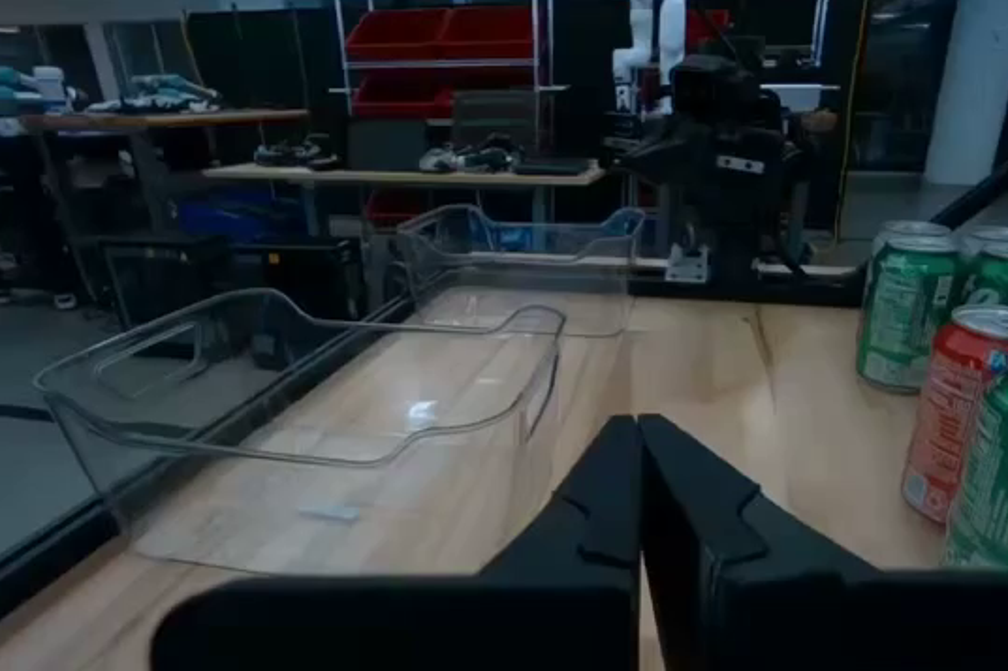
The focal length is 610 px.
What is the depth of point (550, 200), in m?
2.964
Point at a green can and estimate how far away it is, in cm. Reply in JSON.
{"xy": [914, 265], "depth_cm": 48.5}
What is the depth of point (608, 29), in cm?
356.5
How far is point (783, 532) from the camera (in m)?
0.064
